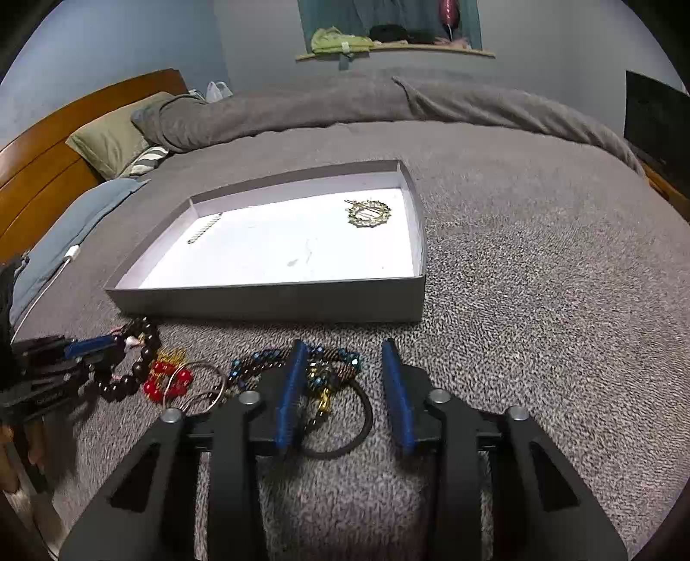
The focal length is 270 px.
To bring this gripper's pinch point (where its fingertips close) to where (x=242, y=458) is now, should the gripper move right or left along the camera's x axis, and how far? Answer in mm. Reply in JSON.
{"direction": "left", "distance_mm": 26}

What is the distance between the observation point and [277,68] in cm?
167.1

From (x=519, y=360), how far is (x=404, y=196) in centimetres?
19.9

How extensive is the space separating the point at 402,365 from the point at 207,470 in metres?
0.114

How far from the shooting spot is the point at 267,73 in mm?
1703

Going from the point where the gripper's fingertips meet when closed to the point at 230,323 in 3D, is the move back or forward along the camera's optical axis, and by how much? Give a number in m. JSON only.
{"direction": "forward", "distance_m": 0.049}

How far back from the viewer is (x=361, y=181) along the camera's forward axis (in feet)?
0.939

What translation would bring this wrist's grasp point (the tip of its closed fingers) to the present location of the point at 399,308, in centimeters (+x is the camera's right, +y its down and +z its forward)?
(3.1, -2.2, 1.7)

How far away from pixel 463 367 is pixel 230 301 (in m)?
0.143

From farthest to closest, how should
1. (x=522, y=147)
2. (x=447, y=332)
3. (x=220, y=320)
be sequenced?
(x=522, y=147), (x=220, y=320), (x=447, y=332)

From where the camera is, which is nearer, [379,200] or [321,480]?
[321,480]

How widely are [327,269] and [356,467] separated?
14.1cm

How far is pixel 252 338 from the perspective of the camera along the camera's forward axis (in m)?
0.166

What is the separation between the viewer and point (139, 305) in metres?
0.186

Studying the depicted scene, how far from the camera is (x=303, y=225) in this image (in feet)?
0.852

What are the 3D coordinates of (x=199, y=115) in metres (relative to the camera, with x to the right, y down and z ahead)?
(-0.586, -0.684, 0.812)

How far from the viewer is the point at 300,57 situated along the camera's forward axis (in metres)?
1.575

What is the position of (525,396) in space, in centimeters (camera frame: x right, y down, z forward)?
(9.1, 5.6, 10.0)

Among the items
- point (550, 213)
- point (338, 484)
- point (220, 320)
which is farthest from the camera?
point (550, 213)

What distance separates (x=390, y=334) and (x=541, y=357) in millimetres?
92

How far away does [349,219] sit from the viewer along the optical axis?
250 millimetres

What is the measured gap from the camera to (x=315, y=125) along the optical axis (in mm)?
642

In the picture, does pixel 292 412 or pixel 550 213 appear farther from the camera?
pixel 550 213

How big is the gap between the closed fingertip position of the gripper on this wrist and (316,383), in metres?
0.021

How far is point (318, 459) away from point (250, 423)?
5.2 centimetres

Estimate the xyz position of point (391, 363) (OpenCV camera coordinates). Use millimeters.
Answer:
(20, 32, 102)

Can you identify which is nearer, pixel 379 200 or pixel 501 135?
pixel 379 200
